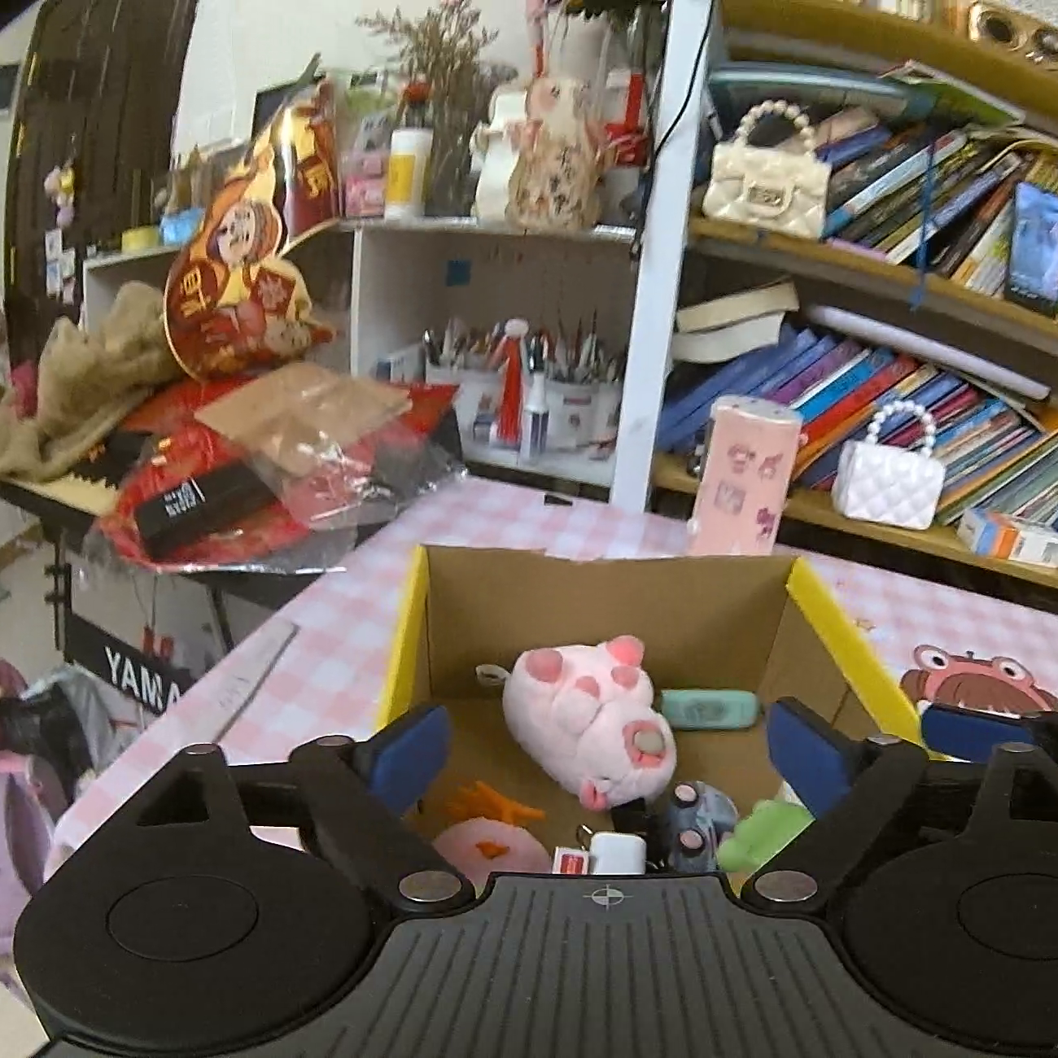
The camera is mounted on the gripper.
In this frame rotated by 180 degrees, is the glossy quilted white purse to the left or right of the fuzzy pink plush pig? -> left
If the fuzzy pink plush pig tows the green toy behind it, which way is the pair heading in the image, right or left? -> left
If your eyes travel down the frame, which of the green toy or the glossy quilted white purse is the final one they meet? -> the green toy
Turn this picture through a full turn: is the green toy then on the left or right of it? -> right
